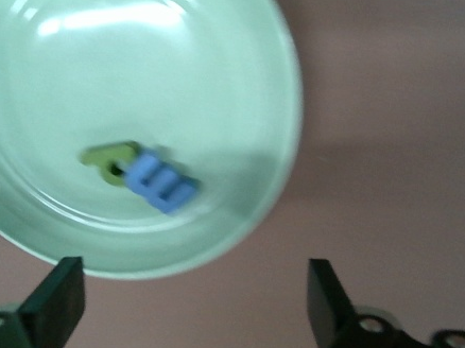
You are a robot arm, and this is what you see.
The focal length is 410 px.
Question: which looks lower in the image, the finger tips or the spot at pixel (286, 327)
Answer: the spot at pixel (286, 327)

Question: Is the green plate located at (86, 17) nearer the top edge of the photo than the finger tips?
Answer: yes

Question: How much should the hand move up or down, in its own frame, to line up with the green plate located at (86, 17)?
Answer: 0.115 m up

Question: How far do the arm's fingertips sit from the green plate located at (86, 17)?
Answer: 0.142 m

